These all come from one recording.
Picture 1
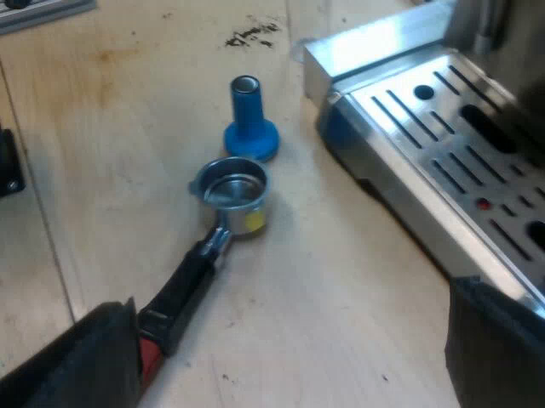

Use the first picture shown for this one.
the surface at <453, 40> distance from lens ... 46.6 centimeters
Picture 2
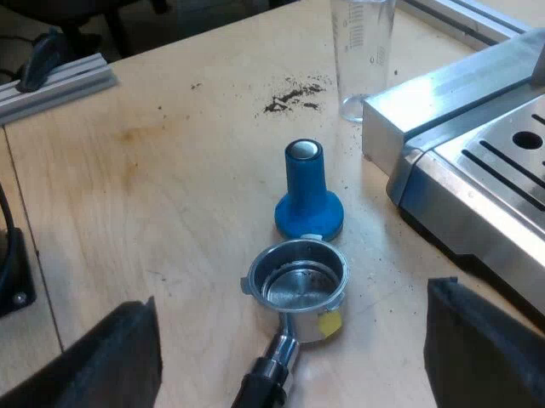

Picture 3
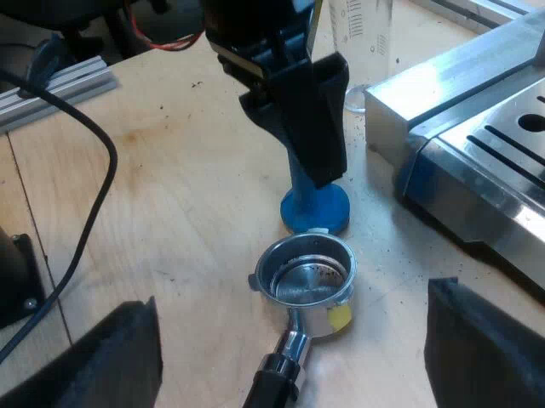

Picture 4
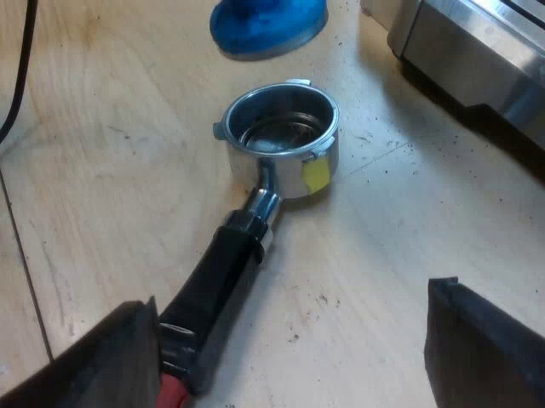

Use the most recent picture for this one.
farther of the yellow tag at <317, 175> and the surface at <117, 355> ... the yellow tag at <317, 175>
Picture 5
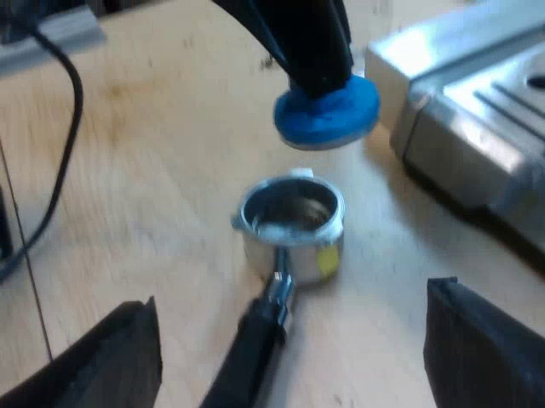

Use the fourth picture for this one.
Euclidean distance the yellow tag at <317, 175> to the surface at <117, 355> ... 17.9 centimeters
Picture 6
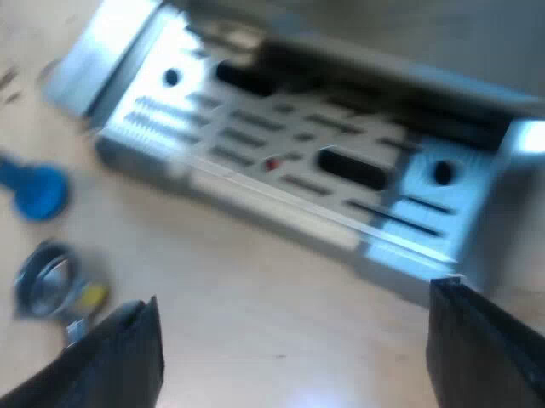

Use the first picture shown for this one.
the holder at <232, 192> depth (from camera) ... 41.9 centimeters
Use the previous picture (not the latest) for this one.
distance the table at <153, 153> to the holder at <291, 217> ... 14.4 centimeters
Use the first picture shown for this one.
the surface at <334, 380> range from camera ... 34.6 centimeters
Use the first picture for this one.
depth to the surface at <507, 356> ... 8.3 centimeters
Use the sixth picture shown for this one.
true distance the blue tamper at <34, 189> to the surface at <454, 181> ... 33.2 centimeters
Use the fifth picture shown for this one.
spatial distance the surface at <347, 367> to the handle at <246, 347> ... 5.5 centimeters
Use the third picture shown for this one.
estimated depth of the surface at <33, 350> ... 33.9 centimeters
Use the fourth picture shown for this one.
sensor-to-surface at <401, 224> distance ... 26.6 centimeters
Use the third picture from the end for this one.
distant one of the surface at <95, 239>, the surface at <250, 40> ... the surface at <95, 239>
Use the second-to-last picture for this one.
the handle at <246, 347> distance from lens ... 24.4 centimeters
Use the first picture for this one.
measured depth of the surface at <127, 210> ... 43.3 centimeters
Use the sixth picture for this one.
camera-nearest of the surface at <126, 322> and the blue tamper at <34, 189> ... the surface at <126, 322>
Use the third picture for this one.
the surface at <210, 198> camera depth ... 41.3 centimeters
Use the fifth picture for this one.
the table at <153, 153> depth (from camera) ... 39.5 centimeters
